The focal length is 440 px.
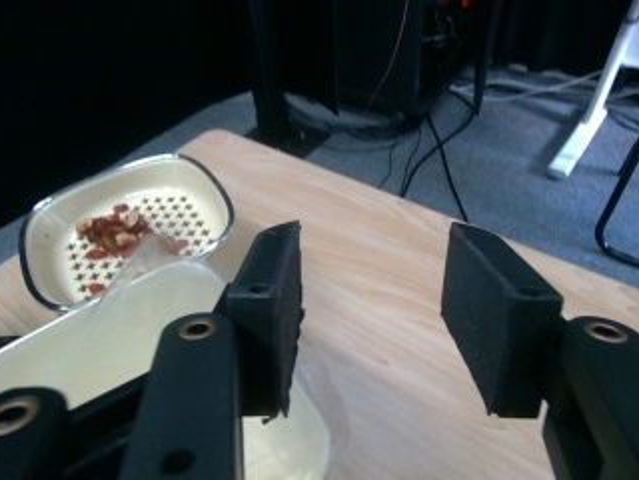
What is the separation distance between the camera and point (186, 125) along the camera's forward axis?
5.939 ft

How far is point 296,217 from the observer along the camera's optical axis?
1.637 ft

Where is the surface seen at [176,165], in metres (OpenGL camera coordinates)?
(-0.119, 0.063, -0.366)

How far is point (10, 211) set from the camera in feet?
4.212

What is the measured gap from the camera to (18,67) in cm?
115.4

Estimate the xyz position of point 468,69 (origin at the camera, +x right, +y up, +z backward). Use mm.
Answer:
(662, 760, -1906)

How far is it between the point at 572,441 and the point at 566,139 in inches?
71.09

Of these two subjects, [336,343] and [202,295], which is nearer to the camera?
[202,295]

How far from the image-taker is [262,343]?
74 millimetres

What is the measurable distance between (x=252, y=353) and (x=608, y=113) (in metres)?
2.052

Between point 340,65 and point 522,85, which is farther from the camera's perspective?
point 522,85

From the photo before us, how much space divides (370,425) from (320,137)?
59.45 inches

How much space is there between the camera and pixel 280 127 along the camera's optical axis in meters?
1.663

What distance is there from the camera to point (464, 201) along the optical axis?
1401 millimetres

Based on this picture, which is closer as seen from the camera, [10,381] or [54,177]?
[10,381]

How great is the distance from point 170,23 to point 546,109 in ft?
4.788

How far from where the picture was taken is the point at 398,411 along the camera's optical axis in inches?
13.14

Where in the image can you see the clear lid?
(134, 273)
